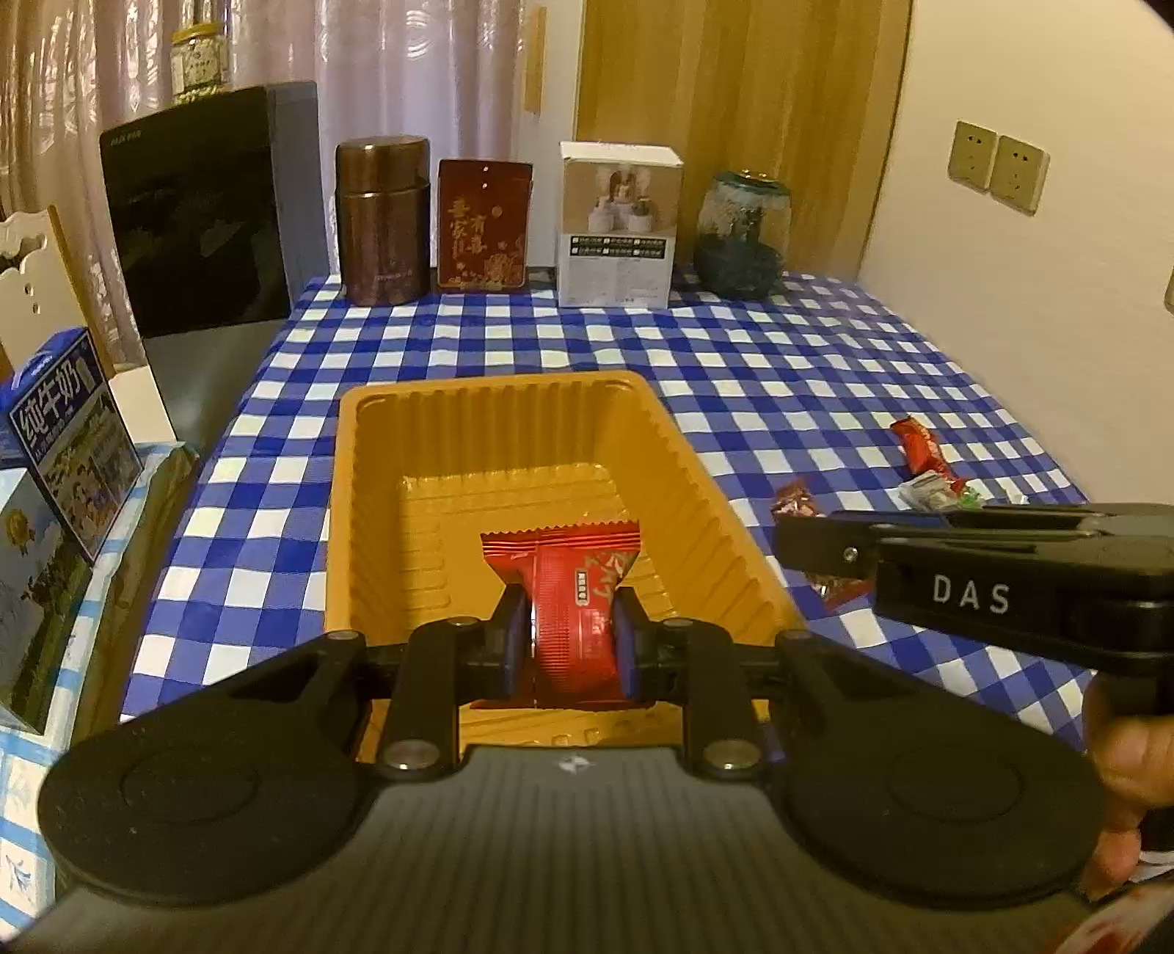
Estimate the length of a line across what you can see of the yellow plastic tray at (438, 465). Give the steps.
Actual size ≈ 21.6 cm
Edges: (331, 508), (730, 508)
Apparent size = 730 - 331 = 399 px
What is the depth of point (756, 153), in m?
0.66
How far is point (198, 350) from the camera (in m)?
0.76
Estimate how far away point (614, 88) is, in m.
0.58
